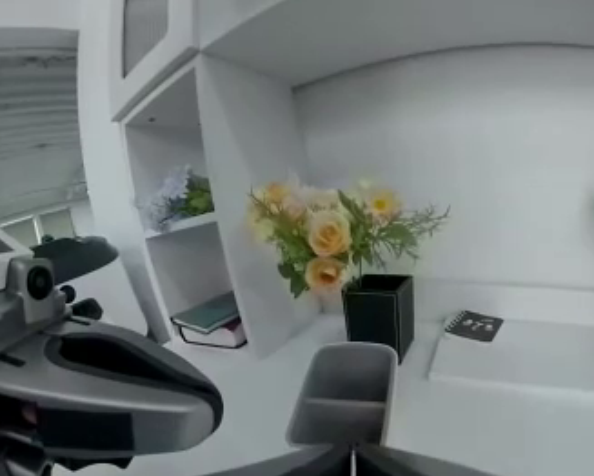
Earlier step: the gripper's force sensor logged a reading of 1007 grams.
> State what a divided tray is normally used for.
It is normally used to keep small items sorted and tidy.
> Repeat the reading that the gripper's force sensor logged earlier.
The force sensor logged 1007 grams.
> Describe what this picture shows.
A white desk with shelves holds a divided grey tray, peach and yellow flowers by a black container, some books and a small spiral-bound pad, with parts of a robot gripper in the foreground.
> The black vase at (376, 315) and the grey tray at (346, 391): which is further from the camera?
The black vase
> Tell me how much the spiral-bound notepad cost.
Can't tell from the photo.
